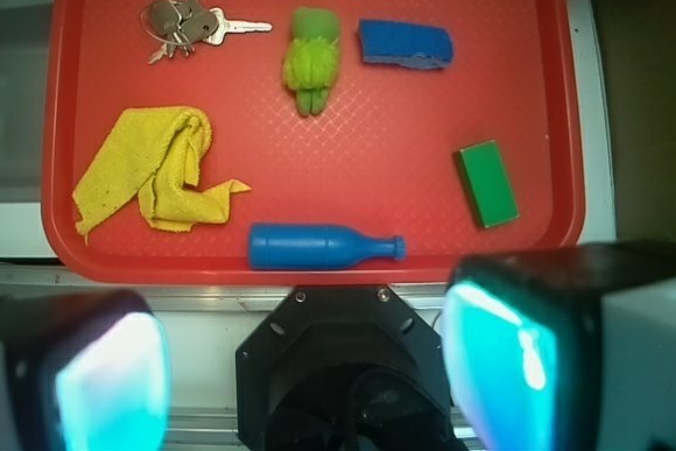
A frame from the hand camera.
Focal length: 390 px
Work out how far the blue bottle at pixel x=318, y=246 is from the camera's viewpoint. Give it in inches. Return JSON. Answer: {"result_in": 10.7}
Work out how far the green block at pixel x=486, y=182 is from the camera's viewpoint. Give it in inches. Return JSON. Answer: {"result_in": 11.3}
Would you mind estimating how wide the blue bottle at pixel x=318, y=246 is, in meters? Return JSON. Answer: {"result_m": 0.031}
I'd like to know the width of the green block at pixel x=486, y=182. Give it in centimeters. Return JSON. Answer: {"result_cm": 3.5}
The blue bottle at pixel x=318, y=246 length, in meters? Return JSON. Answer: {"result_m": 0.112}
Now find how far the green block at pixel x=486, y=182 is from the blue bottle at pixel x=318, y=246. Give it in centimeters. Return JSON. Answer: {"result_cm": 13.6}
